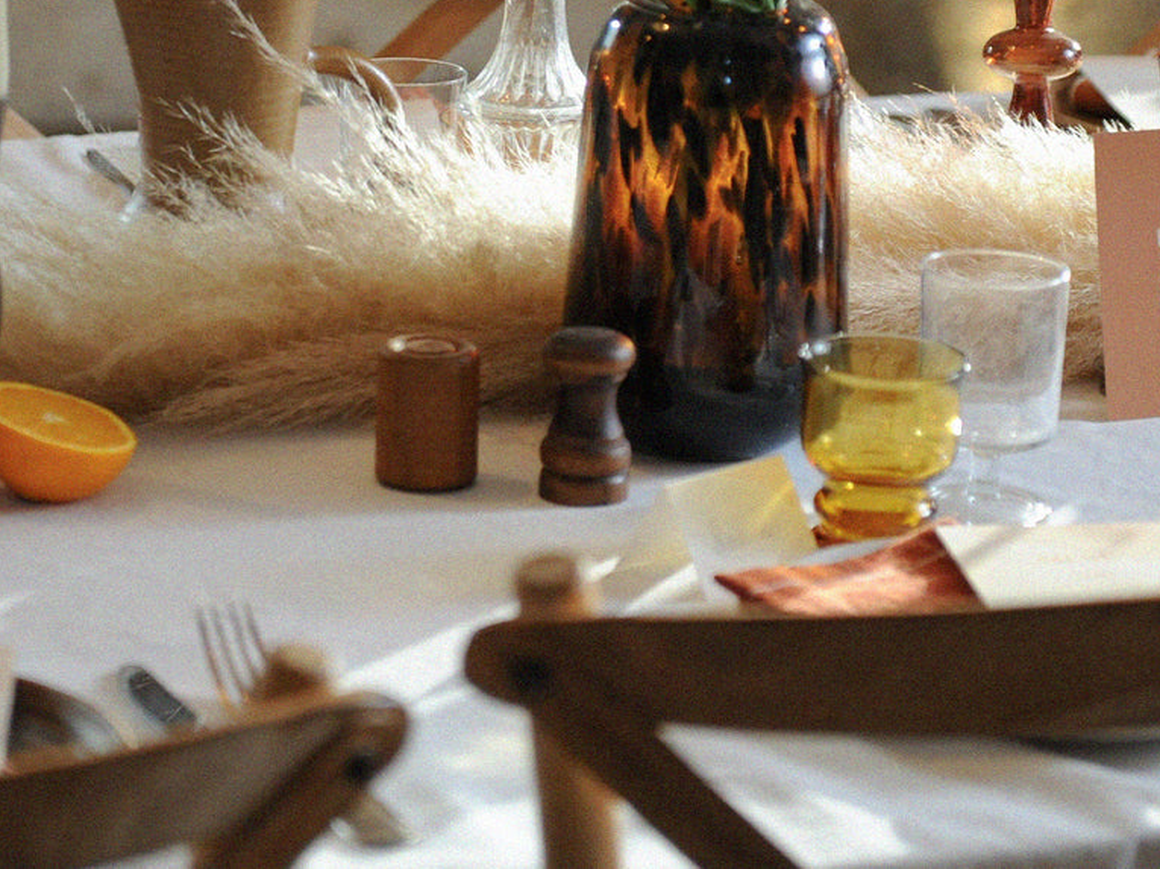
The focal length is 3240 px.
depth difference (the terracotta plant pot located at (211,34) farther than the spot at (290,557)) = 0.23 m
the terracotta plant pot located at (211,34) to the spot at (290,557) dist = 0.33 m
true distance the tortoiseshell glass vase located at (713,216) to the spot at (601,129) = 0.07 m
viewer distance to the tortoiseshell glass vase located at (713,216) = 1.45 m
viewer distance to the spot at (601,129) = 1.47 m
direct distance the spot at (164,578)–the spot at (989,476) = 0.38 m
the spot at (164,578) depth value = 1.36 m
